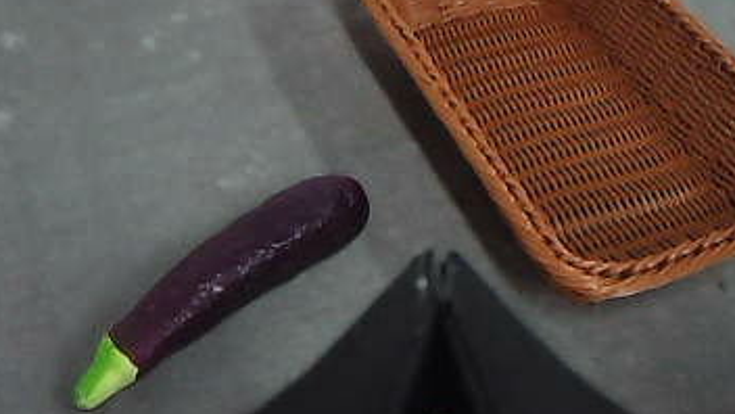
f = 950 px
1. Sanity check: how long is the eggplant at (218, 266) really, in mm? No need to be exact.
155 mm
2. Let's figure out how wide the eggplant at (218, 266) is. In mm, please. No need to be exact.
35 mm
